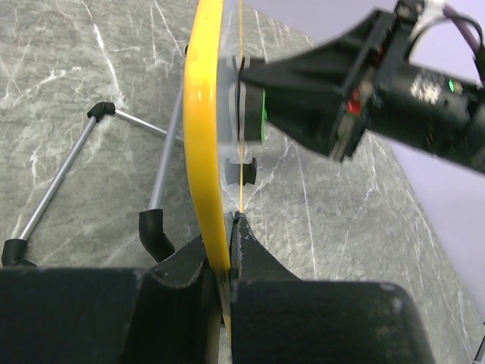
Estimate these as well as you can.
**Quick one: the stand legs at 53,189 nearer the lens than the surface at 197,274? (yes/no)**
No

**Quick check: how far is the stand legs at 53,189 from the surface at 53,108 in mm?**
72 millimeters

**Please report how much more distance separates the camera from the surface at 435,31 than from the surface at 117,145. (in mm)**
406 millimeters

**Estimate how far from the lens the surface at 351,262 is. (in mm)**
400 millimeters

**is the surface at 53,108 more distant from the lens than the surface at 323,247
(yes/no)**
No

